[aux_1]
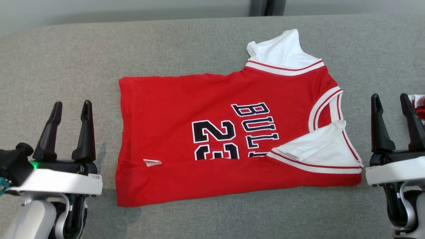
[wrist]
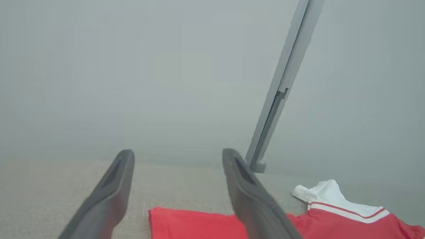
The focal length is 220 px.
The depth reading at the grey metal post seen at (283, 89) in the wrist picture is 74.9 cm.
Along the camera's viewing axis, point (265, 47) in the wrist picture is 67.3 cm out.
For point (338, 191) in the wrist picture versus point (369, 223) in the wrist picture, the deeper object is point (338, 191) in the wrist picture.
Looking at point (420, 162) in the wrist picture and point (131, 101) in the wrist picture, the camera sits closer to point (131, 101) in the wrist picture.
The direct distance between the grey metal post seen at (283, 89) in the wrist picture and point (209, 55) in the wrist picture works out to 26.8 cm.
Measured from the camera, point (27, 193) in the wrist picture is 27.4 cm away.
